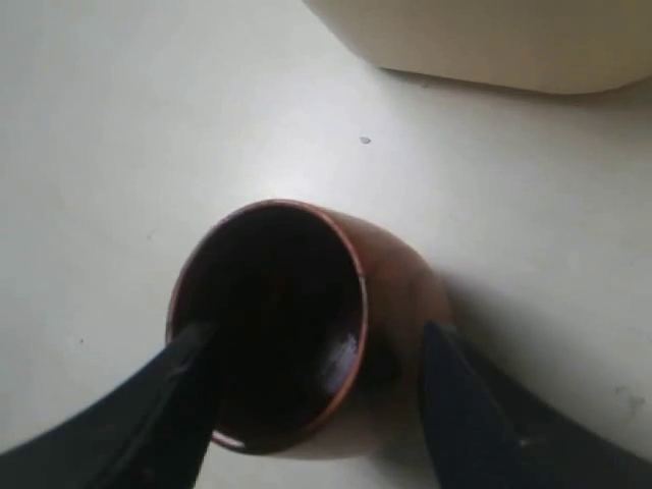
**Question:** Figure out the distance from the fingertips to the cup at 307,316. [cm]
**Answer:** 7.1 cm

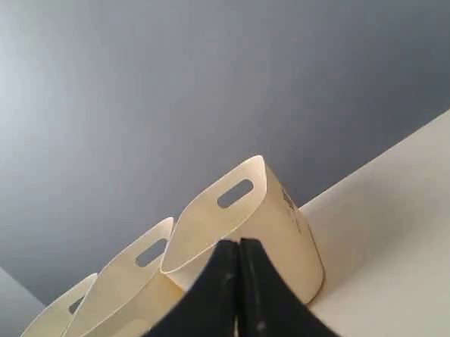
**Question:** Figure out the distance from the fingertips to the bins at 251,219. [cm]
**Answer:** 30.2 cm

